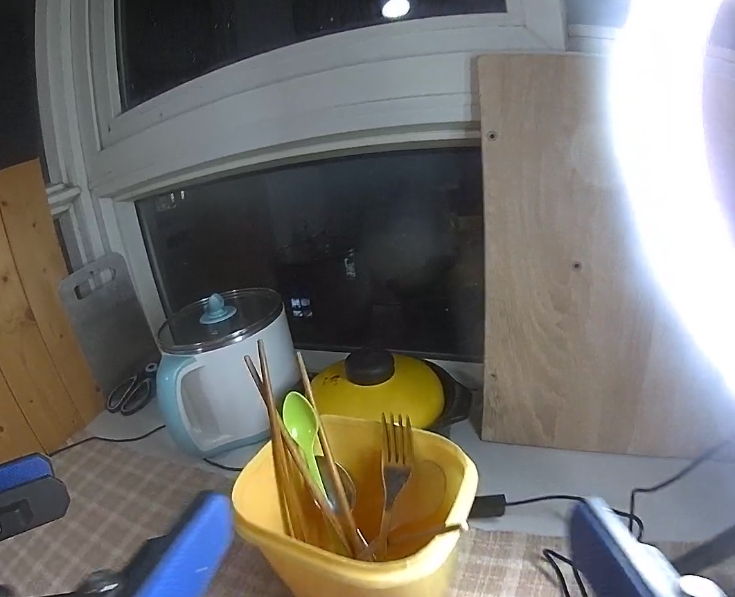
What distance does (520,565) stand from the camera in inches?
11.39

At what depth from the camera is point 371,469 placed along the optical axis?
29.6 cm

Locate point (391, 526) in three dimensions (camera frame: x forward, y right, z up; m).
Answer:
(0.277, 0.016, -0.164)

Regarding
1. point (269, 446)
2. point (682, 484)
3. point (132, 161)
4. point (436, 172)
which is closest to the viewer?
point (269, 446)

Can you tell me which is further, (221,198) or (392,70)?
(221,198)

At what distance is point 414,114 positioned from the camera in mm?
410

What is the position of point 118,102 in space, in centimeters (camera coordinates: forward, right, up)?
(56.1, -40.5, 33.9)

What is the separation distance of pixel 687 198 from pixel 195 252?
0.686 metres

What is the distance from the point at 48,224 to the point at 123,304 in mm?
209

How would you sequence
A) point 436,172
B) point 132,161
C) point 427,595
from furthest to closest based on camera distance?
point 132,161, point 436,172, point 427,595

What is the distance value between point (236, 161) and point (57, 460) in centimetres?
51.6

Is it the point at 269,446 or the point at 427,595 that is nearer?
the point at 427,595

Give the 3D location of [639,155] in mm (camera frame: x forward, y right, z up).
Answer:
(314, 239, 141)

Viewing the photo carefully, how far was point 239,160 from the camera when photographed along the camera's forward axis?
527 millimetres

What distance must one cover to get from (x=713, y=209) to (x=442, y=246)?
0.321 meters

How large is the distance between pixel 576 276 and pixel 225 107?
0.450m

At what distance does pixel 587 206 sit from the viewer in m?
0.348

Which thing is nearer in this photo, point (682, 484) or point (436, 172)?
point (682, 484)

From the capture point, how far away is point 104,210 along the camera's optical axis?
63.5 centimetres

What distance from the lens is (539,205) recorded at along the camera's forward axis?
0.366 meters

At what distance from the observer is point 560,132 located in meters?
0.339

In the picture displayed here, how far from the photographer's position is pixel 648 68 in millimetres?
285

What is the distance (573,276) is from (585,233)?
0.143 ft
